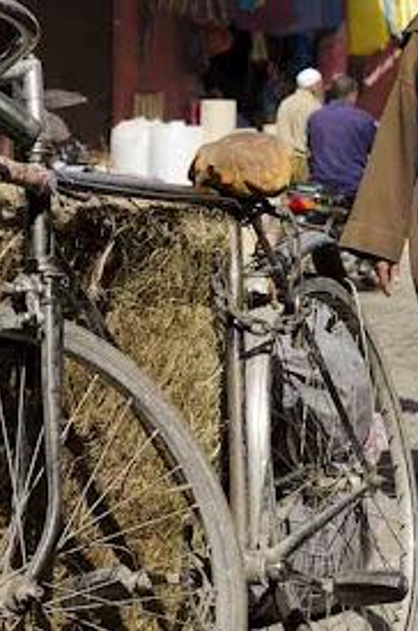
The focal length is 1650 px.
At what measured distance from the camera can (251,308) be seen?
11.9 ft

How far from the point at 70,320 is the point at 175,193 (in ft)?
1.17

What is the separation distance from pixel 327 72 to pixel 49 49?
404cm

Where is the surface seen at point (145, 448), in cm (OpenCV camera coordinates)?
(-12, 25, 304)

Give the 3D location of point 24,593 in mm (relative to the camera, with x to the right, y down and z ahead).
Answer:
(-301, 453, 2681)

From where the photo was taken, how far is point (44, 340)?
2.71 metres

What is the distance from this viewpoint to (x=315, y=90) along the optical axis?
15359mm

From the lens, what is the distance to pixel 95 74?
16100mm

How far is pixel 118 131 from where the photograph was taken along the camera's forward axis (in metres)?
8.16

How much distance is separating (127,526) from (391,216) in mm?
2088

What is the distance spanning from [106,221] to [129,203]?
0.09 m

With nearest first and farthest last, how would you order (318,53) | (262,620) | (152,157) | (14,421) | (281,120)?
(14,421)
(262,620)
(152,157)
(281,120)
(318,53)

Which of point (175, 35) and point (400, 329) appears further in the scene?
point (175, 35)

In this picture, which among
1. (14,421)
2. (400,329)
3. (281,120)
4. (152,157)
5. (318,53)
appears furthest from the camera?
(318,53)

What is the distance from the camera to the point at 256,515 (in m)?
3.31

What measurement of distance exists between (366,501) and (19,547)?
4.19ft

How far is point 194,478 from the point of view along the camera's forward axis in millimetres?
2792

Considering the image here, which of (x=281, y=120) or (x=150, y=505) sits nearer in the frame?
(x=150, y=505)

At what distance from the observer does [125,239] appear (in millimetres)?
3214

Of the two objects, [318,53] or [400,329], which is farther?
[318,53]

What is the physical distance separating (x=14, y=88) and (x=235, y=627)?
1000 mm

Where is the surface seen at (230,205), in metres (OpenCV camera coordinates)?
(0.05, -0.23, 3.40)

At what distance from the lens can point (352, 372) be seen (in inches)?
157
